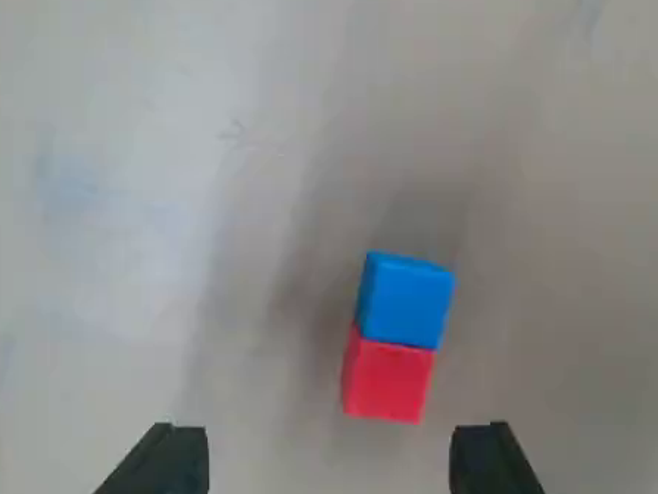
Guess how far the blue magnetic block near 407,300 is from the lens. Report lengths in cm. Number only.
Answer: 24.7
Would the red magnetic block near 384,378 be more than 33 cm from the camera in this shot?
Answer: Nope
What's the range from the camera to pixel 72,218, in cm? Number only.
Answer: 26.5
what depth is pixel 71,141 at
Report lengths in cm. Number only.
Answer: 26.1
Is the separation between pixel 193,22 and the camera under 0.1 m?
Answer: Nope
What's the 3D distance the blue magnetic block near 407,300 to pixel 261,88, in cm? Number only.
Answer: 11.7
